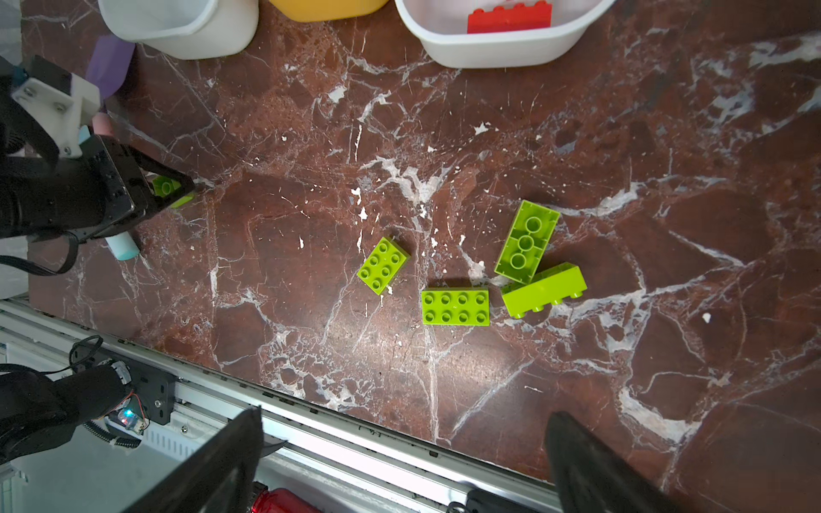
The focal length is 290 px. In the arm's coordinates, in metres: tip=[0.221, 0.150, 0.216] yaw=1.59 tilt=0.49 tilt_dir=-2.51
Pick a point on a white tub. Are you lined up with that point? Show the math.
White tub: at (434, 20)
Going straight down, the gripper lands at: (455, 300)
Error right in the image ≈ -0.022 m
Error up in the image ≈ 0.246 m
Image right, in the arm's axes = (cos(yaw), sin(yaw)) = (cos(1.59), sin(1.59)) = (-0.019, 1.000)
Image up, in the arm's axes = (-sin(yaw), cos(yaw)) = (-1.000, -0.019)
Move = error right · image right + error up · image up = -0.022 · (-0.019, 1.000) + 0.246 · (-1.000, -0.019) = (-0.246, -0.027) m
New position = tip + move = (0.221, 0.150) + (-0.246, -0.027) = (-0.025, 0.123) m
Length of the move = √((-0.246)² + (-0.027)²) = 0.247 m
Lined up (within 0.02 m)? 0.247 ≥ 0.02, so no
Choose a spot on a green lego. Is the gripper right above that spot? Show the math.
Green lego: at (451, 307)
Going straight down, the gripper lands at: (455, 300)
Error right in the image ≈ -0.004 m
Error up in the image ≈ -0.006 m
Image right, in the arm's axes = (cos(yaw), sin(yaw)) = (cos(1.59), sin(1.59)) = (-0.019, 1.000)
Image up, in the arm's axes = (-sin(yaw), cos(yaw)) = (-1.000, -0.019)
Move = error right · image right + error up · image up = -0.004 · (-0.019, 1.000) + (-0.006) · (-1.000, -0.019) = (0.006, -0.004) m
New position = tip + move = (0.221, 0.150) + (0.006, -0.004) = (0.227, 0.146) m
Length of the move = √(0.006² + (-0.004)²) = 0.007 m
Lined up (within 0.02 m)? 0.007 < 0.02, so yes
